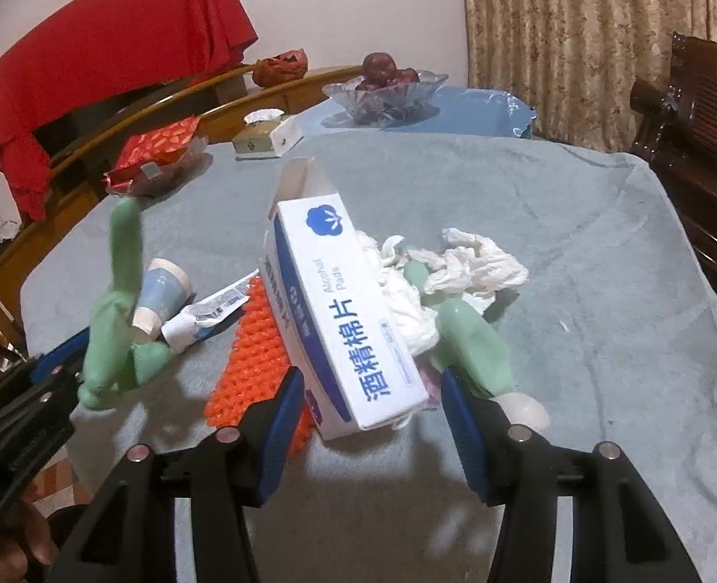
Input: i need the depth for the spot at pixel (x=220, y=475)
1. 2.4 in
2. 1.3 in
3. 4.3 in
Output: 1
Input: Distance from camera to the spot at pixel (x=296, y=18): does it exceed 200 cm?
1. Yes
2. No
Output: 2
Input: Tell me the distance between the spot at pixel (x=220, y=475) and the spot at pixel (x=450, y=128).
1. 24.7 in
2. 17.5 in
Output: 1
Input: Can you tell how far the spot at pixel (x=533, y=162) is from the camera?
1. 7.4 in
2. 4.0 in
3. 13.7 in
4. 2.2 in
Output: 3
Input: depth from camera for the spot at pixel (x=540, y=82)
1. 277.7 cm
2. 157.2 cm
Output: 2
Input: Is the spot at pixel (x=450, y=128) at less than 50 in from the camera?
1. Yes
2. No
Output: 1
